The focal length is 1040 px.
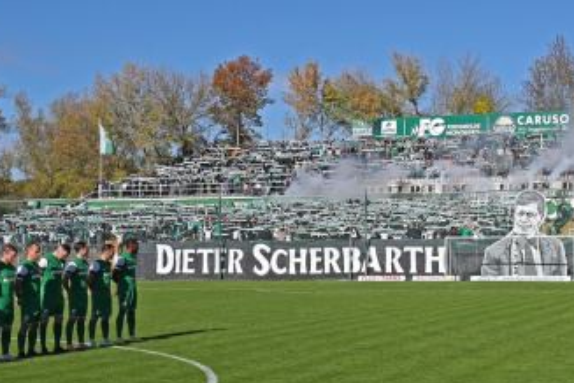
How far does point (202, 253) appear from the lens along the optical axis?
40.1 m

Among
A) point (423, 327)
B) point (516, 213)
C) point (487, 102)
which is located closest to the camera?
point (423, 327)

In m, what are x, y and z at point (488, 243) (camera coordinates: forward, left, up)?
(36.72, -7.24, -1.86)

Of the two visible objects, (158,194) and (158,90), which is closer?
(158,194)

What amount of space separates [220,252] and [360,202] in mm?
5859

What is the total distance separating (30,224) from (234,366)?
102 ft

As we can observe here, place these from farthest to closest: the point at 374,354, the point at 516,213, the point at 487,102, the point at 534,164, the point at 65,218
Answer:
the point at 487,102 → the point at 534,164 → the point at 65,218 → the point at 516,213 → the point at 374,354

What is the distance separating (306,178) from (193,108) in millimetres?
26568

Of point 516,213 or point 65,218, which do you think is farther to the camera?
point 65,218

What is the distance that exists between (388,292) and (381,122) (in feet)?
111

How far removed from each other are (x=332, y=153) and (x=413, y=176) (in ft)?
21.6

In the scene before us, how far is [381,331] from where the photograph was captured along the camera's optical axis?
713 inches

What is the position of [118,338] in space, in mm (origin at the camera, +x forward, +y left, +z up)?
(17975, 2836, -2486)

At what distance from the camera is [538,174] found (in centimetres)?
5197

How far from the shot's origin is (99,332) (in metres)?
19.6

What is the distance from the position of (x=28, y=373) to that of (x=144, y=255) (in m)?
27.1

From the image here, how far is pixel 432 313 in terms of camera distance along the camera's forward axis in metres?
22.1

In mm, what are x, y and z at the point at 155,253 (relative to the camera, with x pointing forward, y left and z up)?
(40735, 5038, -2404)

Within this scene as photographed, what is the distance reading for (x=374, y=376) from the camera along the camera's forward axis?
40.4ft

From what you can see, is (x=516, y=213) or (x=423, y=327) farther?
(x=516, y=213)

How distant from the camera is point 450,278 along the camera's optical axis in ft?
121

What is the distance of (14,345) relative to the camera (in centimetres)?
1802

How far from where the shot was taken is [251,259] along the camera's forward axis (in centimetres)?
3913
